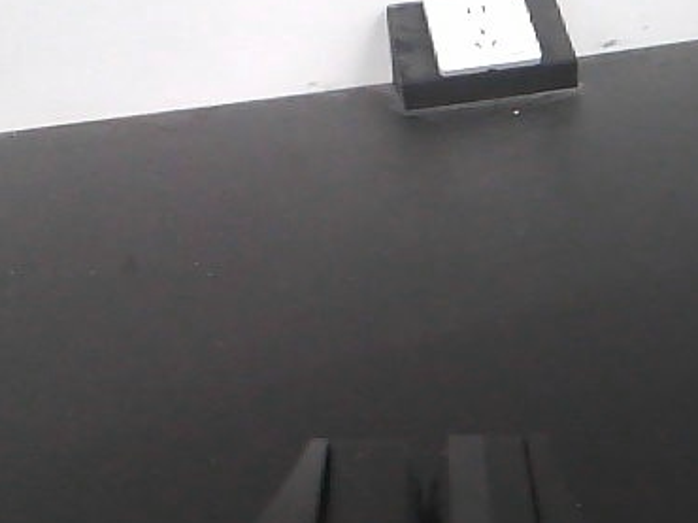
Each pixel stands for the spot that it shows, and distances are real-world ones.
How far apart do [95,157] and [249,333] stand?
33.8 cm

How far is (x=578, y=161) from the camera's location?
628mm

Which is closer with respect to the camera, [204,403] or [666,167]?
[204,403]

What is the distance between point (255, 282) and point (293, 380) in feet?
0.360

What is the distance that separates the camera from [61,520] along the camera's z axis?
37.3cm

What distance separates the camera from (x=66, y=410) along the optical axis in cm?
44.3

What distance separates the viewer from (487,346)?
1.441ft

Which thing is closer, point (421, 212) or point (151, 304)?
point (151, 304)

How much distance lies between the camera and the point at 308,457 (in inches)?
4.48

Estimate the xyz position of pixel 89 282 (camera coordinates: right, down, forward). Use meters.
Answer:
(-0.152, 0.012, 0.563)

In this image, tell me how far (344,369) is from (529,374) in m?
0.087

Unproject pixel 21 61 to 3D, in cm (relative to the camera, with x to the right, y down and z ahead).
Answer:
(-27.6, -17.0, 82.1)

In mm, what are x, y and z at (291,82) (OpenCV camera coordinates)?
(-51, -161, 841)

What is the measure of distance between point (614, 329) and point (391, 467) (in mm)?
350

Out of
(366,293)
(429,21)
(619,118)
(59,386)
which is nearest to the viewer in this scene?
(59,386)

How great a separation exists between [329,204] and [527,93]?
23.7 cm

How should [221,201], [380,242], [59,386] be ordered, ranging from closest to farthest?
1. [59,386]
2. [380,242]
3. [221,201]

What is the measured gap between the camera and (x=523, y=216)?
565mm

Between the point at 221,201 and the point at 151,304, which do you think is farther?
the point at 221,201

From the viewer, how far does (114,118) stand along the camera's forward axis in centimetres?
84.6

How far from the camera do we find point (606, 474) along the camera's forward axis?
34.7cm

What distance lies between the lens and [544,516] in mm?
97

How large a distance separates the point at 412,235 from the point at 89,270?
7.70 inches
